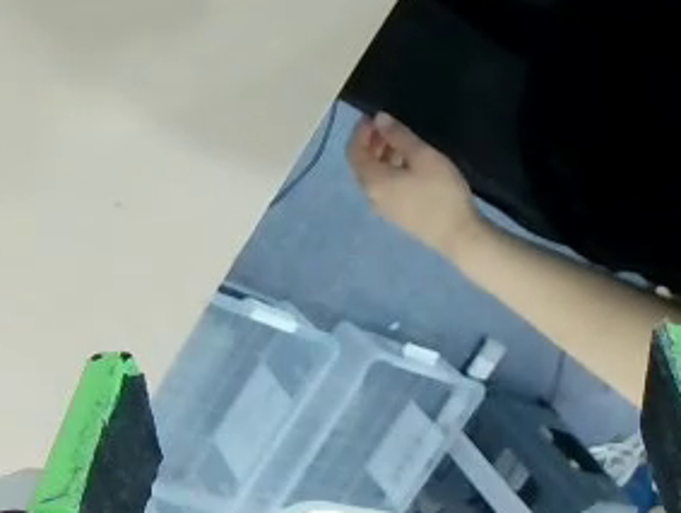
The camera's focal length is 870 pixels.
How far is pixel (516, 326) from where the picture was taken, in metres?

About 2.08 meters

In this picture, how far from the camera is pixel (186, 326), in metres?

About 0.60 meters

I need to know which is nearer the camera, pixel (326, 391) or pixel (99, 210).

Pixel (99, 210)

Pixel (415, 393) is how far from pixel (516, 326), in metres?

About 0.31 meters

